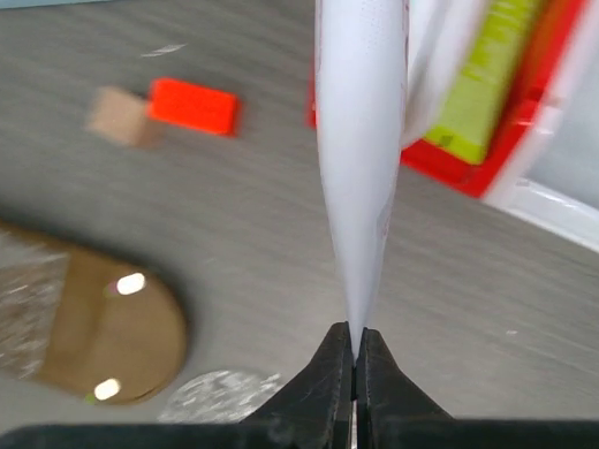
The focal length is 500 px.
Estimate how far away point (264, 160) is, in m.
0.34
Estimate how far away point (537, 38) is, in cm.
28.9
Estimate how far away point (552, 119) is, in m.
0.26
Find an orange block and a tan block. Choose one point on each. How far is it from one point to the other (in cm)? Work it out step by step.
Orange block: pixel (190, 106), depth ≈ 31.8 cm
Tan block: pixel (119, 121), depth ≈ 31.7 cm
Difference in the image plane ≈ 4.7 cm
Depth difference = 31.8 - 31.7 = 0.1 cm
Straight-line distance = √(difference in the image plane² + depth difference²) = √(4.7² + 0.1²) = 4.7 cm
